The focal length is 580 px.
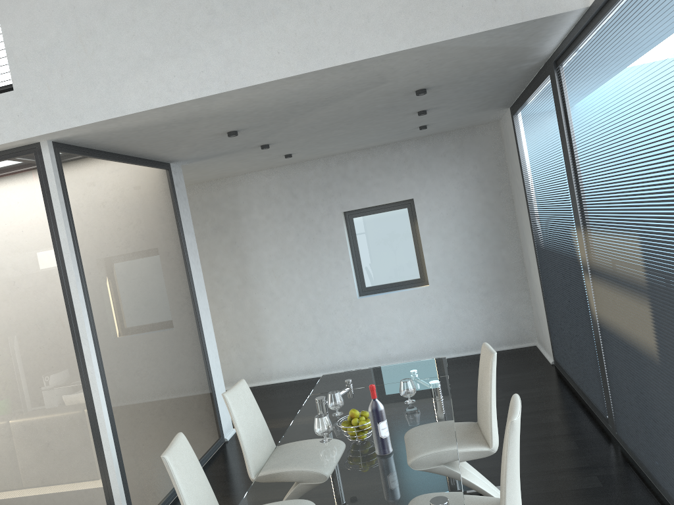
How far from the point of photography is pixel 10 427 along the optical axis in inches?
154

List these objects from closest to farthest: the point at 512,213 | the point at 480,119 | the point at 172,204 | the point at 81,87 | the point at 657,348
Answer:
1. the point at 657,348
2. the point at 81,87
3. the point at 172,204
4. the point at 480,119
5. the point at 512,213

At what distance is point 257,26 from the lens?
330cm

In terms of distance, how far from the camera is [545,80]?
4246 millimetres

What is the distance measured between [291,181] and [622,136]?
15.9ft

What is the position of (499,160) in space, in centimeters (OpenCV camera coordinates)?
(193, -109, 690)

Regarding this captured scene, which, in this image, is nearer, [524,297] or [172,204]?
[172,204]

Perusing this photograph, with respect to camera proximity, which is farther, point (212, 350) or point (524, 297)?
point (524, 297)

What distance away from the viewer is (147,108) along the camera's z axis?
11.3ft

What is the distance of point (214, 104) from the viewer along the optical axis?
359 cm

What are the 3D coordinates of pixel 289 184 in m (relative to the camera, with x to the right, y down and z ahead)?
(-0.60, -0.85, 7.31)

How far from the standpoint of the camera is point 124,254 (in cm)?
440

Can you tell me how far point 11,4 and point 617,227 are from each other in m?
3.77

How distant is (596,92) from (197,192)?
5.35 m

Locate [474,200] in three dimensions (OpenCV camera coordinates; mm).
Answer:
(1642, -618, 6982)

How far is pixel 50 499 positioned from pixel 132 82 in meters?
2.78

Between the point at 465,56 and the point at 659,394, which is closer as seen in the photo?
the point at 659,394

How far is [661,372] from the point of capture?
2939 mm

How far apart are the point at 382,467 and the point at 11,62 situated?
125 inches

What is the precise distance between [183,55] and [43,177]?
124 cm

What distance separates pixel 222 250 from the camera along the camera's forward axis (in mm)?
7506

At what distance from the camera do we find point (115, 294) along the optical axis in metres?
4.18

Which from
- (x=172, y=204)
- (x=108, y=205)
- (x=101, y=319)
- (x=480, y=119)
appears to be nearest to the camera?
(x=101, y=319)
